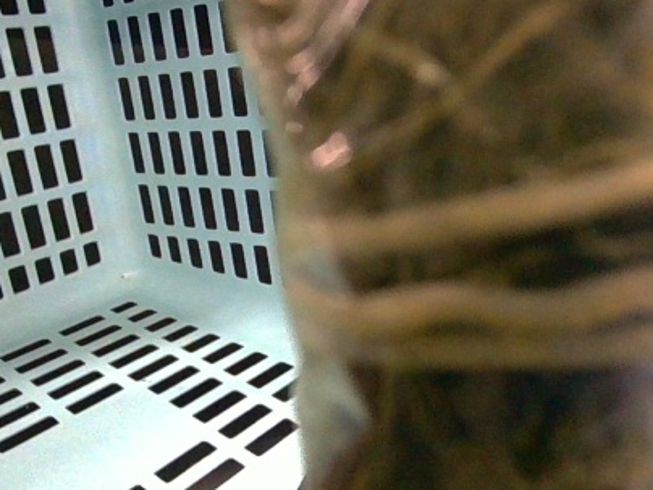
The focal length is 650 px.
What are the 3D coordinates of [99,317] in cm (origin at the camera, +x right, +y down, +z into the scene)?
(-12.5, 4.0, 35.4)

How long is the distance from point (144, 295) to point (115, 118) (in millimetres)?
103

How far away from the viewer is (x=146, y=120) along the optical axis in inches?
13.03

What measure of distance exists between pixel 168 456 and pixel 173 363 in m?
0.068

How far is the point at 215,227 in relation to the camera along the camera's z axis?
0.334m

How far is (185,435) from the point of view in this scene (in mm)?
252

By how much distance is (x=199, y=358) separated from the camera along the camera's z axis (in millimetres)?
319

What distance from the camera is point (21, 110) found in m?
0.332

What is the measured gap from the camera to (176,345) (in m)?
0.323

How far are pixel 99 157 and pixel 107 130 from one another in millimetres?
18

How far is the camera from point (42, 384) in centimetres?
28.7

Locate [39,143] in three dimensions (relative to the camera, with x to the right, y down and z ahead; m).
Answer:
(-0.154, -0.054, 0.345)

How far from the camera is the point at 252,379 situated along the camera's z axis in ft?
0.997

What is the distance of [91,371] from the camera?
0.962 ft

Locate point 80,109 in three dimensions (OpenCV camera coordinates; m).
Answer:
(-0.130, -0.072, 0.341)

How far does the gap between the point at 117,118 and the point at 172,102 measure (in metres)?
0.042
